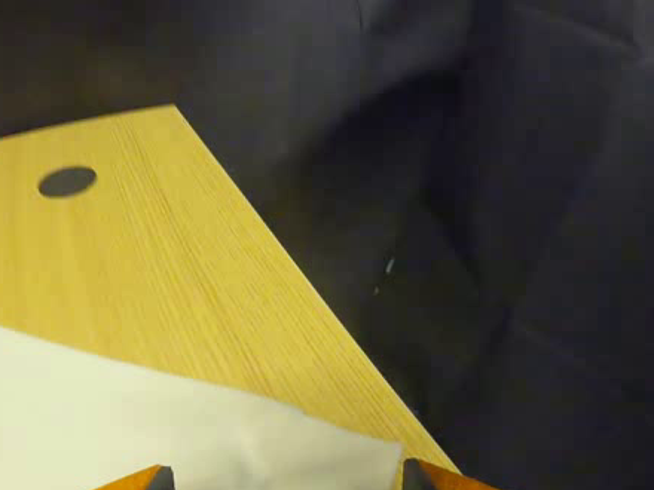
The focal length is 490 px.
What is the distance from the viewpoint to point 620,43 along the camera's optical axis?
344 millimetres

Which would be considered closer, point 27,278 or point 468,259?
point 27,278

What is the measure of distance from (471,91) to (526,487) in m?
0.528

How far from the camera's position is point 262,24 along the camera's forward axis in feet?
1.533

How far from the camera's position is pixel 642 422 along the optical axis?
350mm

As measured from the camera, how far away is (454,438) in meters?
0.559

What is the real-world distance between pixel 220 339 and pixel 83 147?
294 millimetres

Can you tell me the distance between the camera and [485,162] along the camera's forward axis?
1.657 feet

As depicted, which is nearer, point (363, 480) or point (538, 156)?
point (363, 480)

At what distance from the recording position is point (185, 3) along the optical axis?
1.383 feet

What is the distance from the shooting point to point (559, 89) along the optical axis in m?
0.408

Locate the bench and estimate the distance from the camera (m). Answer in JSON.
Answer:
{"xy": [124, 262], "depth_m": 0.280}

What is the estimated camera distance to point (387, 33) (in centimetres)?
50.9

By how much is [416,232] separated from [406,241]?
26mm

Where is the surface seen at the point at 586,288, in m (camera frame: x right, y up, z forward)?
(0.248, -0.045, 0.406)

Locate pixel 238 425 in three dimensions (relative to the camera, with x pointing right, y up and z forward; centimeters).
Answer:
(-3.7, -8.9, 19.0)

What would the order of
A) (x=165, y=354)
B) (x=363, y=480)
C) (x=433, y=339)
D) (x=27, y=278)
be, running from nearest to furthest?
(x=363, y=480) → (x=165, y=354) → (x=27, y=278) → (x=433, y=339)

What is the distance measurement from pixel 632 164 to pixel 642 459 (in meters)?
0.315
